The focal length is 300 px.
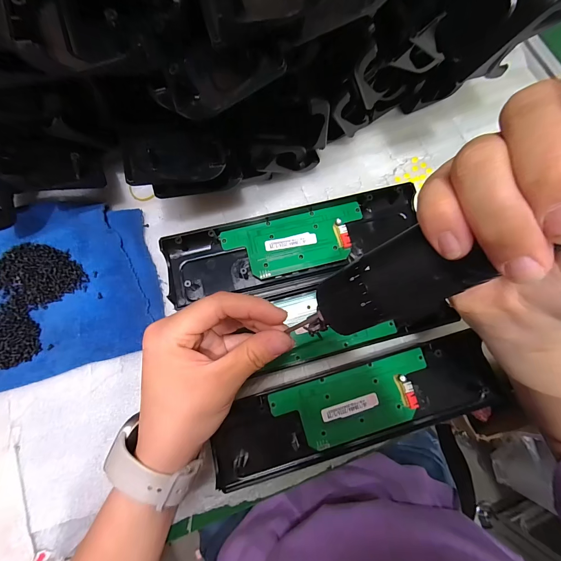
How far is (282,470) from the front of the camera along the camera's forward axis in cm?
24.5

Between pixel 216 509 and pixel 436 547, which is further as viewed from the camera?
pixel 216 509

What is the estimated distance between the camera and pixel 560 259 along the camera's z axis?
0.111 meters

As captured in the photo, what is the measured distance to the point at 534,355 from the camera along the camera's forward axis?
15.9 cm

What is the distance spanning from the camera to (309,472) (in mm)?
255

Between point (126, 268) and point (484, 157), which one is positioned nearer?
point (484, 157)

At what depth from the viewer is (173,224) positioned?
0.983 ft

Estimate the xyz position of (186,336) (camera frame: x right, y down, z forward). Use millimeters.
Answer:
(-56, 33, 179)

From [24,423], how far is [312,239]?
0.981 feet

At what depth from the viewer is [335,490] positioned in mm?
334

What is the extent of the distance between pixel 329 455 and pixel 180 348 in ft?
0.532

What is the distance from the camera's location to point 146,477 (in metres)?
0.177

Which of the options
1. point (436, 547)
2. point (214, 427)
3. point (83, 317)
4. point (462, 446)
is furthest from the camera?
point (462, 446)

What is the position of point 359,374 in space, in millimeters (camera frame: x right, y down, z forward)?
(68, 80, 256)

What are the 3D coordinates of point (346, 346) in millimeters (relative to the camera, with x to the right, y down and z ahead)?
(58, 58, 263)

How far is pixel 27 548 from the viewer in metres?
0.234

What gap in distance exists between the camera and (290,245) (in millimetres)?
286

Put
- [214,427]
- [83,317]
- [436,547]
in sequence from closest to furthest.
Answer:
[214,427], [436,547], [83,317]

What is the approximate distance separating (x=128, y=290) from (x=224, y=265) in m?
0.090

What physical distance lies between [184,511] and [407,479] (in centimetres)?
25.2

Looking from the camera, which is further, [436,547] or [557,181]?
[436,547]

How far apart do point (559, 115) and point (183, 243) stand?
26.5 centimetres

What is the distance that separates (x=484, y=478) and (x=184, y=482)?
1.179 m
